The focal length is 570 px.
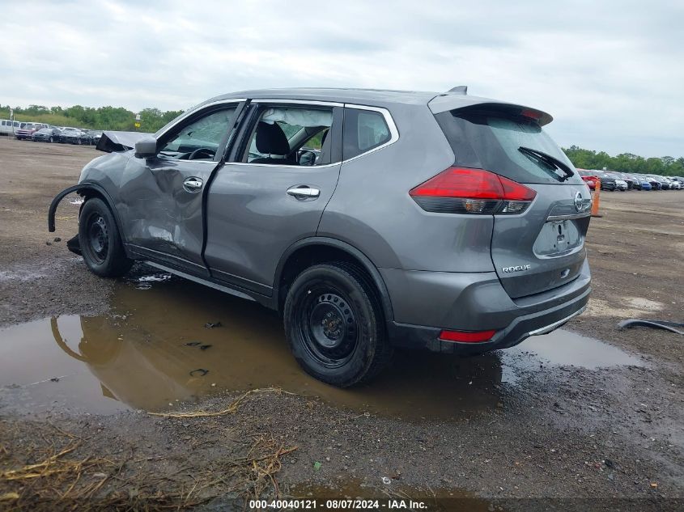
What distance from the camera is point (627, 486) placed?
9.73ft

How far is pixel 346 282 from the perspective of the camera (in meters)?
3.50

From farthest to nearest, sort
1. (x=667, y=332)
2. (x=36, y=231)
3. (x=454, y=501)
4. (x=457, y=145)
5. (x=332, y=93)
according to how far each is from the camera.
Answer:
(x=36, y=231), (x=667, y=332), (x=332, y=93), (x=457, y=145), (x=454, y=501)

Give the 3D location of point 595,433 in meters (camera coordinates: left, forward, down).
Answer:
(-1.55, 3.51, 1.09)

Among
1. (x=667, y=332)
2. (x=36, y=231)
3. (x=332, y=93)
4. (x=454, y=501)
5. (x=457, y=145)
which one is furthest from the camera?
(x=36, y=231)

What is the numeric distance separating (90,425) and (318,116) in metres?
2.41

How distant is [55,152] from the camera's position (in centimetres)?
3419

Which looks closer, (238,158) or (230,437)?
(230,437)

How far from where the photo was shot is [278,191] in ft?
12.8

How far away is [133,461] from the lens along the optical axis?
109 inches

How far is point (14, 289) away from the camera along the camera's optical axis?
5.21 meters

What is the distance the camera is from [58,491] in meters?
2.50

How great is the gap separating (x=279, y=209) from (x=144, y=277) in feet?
8.91

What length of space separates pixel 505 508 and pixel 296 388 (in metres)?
1.52

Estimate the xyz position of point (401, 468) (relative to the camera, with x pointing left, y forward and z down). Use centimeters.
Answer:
(-31, 294, 109)

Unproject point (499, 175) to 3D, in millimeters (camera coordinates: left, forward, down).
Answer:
(-894, 3270, -461)

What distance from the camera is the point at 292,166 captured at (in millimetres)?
3912

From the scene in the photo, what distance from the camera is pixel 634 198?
35.7 m

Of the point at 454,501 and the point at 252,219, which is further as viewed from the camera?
the point at 252,219

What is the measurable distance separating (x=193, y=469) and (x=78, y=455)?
0.56 metres

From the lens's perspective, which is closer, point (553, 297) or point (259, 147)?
point (553, 297)

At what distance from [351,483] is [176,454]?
886mm

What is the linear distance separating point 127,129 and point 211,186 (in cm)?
7994
